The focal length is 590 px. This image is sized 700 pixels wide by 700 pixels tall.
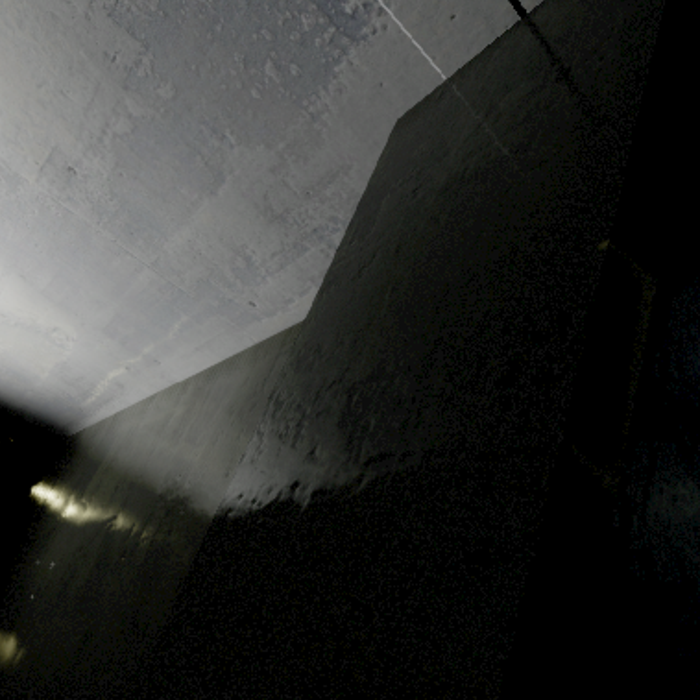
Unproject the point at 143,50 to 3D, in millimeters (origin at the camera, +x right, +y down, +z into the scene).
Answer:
(-715, -1005, 2180)

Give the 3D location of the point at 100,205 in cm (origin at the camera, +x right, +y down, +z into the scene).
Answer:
(-124, -69, 303)

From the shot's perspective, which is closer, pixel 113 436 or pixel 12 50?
pixel 12 50

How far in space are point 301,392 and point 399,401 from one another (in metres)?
0.40

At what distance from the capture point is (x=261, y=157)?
2.39 metres

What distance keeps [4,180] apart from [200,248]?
1088 mm

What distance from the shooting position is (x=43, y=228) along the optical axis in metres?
3.40

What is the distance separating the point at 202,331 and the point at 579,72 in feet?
9.59

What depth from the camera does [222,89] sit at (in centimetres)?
219

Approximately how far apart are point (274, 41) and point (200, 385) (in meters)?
2.52

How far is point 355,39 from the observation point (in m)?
1.88

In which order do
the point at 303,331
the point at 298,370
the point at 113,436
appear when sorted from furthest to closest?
1. the point at 113,436
2. the point at 303,331
3. the point at 298,370

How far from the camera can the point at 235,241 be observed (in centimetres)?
288

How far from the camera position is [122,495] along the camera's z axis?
399cm

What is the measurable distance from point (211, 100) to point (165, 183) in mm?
588

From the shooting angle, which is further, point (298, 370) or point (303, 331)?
point (303, 331)

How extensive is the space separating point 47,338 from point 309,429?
4.37 metres

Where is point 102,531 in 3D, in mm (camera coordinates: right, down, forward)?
(-1710, 1251, 3888)

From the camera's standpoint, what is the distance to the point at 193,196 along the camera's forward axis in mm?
2723

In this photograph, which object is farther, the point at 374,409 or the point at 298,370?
the point at 298,370

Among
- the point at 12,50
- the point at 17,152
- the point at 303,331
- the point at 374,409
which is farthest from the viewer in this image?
the point at 17,152

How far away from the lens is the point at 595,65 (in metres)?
1.21

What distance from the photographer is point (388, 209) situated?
1624 mm
